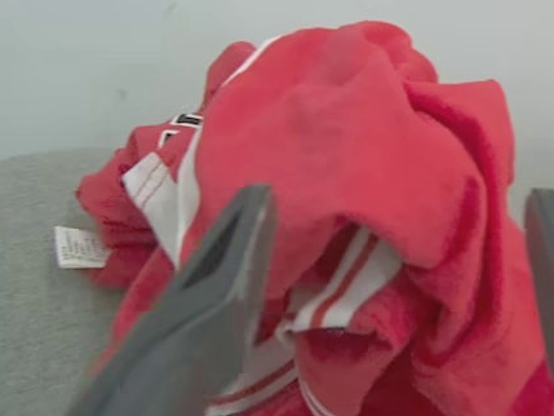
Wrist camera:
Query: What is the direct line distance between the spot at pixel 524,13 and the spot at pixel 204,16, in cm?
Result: 35.4 centimetres
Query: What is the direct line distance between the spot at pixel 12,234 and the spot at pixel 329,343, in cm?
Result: 22.4 centimetres
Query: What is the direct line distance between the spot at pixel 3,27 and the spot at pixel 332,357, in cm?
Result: 50.3 centimetres
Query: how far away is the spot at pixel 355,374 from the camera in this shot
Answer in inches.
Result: 6.5 inches
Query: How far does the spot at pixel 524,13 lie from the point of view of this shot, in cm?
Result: 66.7 centimetres
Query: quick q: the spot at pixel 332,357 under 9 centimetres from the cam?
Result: no
